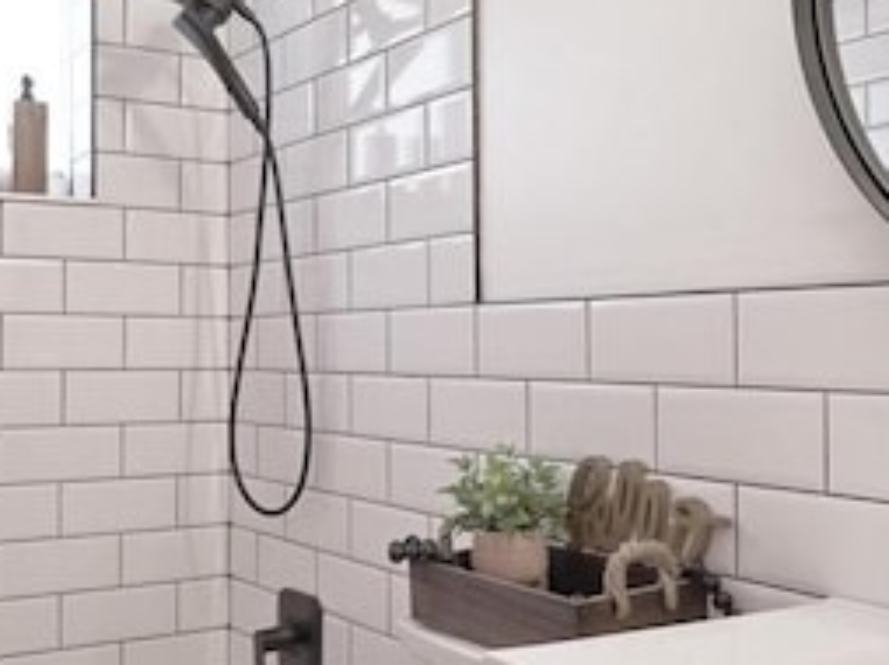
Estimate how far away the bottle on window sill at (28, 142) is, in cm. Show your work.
Opposite edges: (28, 74), (27, 194)
Actual span ≈ 24.7 cm
Span in the image = sqrt((28 - 27)^2 + (194 - 74)^2) = 120 px
Focal length ≈ 1200 px
Depth = focal length * actual span / span in the image = 1200 * 24.7 / 120 = 247.0 cm
